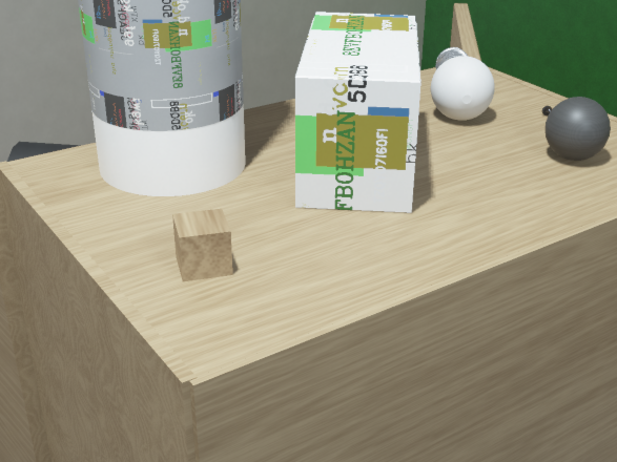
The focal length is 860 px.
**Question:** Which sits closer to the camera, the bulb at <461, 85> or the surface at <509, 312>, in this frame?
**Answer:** the surface at <509, 312>

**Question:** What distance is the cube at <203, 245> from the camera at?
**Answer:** 410 mm

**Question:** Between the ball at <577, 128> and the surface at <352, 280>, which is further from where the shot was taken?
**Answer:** the ball at <577, 128>

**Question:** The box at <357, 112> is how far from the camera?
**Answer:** 453 mm

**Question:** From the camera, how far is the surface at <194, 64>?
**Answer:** 464 mm

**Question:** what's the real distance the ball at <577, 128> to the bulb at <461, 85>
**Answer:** 89 mm

